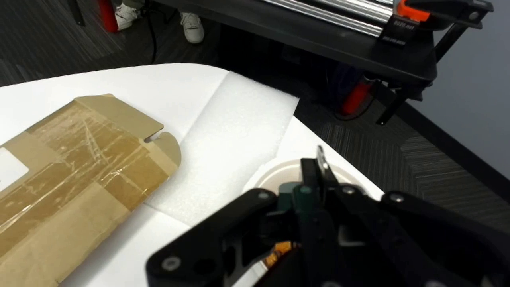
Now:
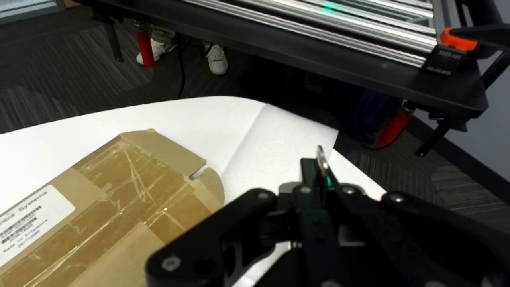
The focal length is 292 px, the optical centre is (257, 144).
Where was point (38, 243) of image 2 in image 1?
out of view
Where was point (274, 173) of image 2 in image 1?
[234, 138]
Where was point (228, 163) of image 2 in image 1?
[189, 128]
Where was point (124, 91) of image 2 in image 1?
[95, 58]
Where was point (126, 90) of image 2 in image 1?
[97, 58]
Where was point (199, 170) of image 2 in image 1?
[155, 134]
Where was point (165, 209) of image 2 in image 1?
[120, 169]
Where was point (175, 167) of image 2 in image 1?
[130, 130]
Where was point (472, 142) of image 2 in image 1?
[440, 114]
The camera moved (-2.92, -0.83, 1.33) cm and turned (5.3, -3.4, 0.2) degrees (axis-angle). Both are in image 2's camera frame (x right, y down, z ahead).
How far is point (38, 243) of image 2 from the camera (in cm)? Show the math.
Match in image 1: out of view, so can't triangulate
Estimated depth ~ 24.4 cm
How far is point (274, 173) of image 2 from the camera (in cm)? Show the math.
Match in image 1: (234, 138)
Lens distortion: small
Without the rotation = (234, 138) rotated by (-5.3, 3.4, -0.2) degrees = (251, 165)
Shift in x = 251 - 274 = -23 px
Pixels from centre = 251 - 257 = -6 px
Depth = (focal length * move right - pixels from centre * move ahead) / shift = (292 * (-2.92) - (-6) * 1.33) / (-23) = (-852.64 - (-7.98)) / (-23) = -844.66 / (-23) = 36.7 cm
